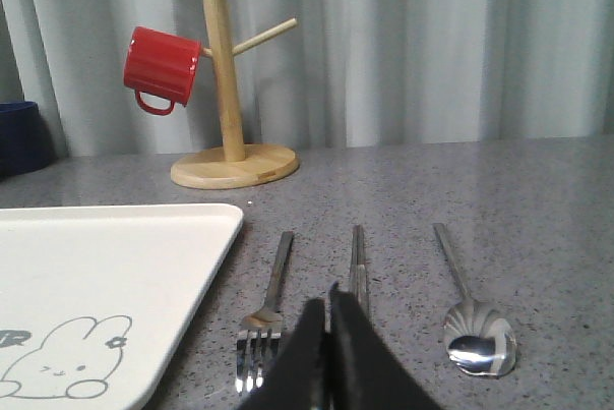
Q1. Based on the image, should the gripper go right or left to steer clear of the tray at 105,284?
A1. right

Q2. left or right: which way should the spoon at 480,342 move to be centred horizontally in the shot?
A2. left

